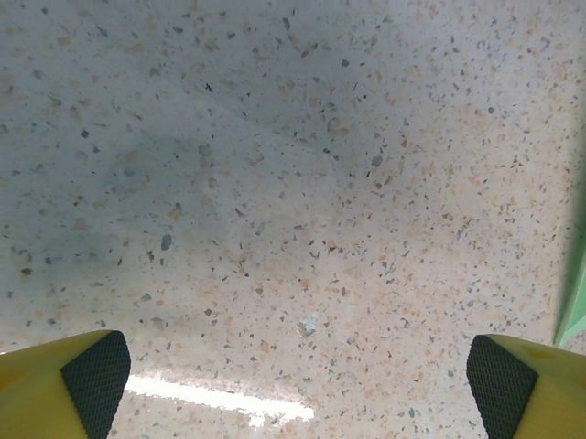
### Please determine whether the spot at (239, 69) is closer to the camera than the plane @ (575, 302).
Yes.

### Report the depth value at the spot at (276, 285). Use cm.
Approximately 13.6 cm.

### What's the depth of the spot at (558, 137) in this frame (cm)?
Approximately 17.5 cm.

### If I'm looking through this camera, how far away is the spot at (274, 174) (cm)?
Approximately 13.0 cm.

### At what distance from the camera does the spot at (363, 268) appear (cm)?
Approximately 14.7 cm.

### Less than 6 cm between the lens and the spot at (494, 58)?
No.

